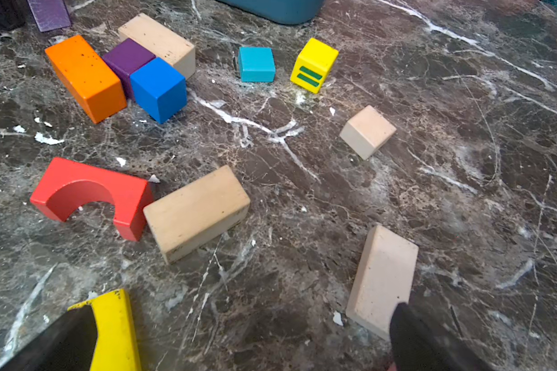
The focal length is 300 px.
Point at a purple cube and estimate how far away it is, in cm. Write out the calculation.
Location: (129, 55)
Opposite edges: (118, 76), (151, 53)
Apparent size = √((151 − 118)² + (76 − 53)²) = 40 px
Real size ≈ 3.1 cm
Distance = focal length × real size / apparent size = 300 × 3.1 / 40 = 23.2 cm
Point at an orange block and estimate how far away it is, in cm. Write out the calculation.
Location: (83, 72)
Opposite edges: (69, 91), (105, 62)
Apparent size = √((105 − 69)² + (91 − 62)²) = 46 px
Real size ≈ 3.3 cm
Distance = focal length × real size / apparent size = 300 × 3.3 / 46 = 21.5 cm
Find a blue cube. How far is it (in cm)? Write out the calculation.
Location: (159, 87)
Opposite edges: (141, 107), (177, 70)
Apparent size = √((177 − 141)² + (107 − 70)²) = 52 px
Real size ≈ 3.9 cm
Distance = focal length × real size / apparent size = 300 × 3.9 / 52 = 22.5 cm
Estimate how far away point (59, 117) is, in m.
0.239
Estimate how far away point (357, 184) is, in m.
0.239
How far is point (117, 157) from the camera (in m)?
0.228
